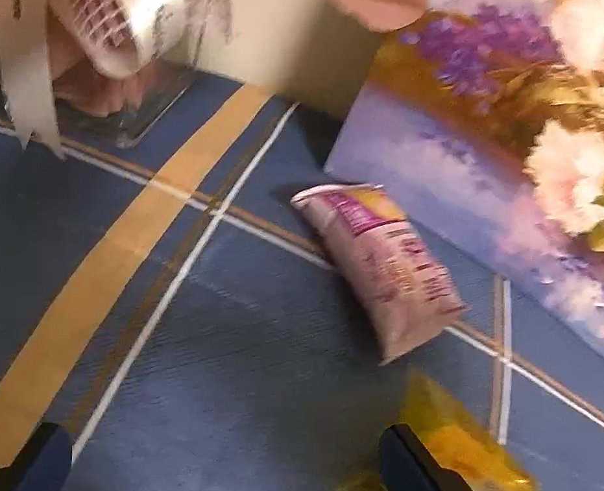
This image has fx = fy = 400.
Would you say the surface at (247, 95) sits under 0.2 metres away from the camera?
no
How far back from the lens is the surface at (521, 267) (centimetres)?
The surface at (521, 267) has a depth from the camera of 27 centimetres.
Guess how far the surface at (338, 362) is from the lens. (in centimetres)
The distance from the camera to the surface at (338, 362) is 19 centimetres.
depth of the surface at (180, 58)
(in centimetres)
The distance between the lens and the surface at (180, 58) is 26 centimetres.
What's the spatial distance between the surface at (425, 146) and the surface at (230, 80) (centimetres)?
As the crow flies, the surface at (425, 146) to the surface at (230, 80) is 18 centimetres.
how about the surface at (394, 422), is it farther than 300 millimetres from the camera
no
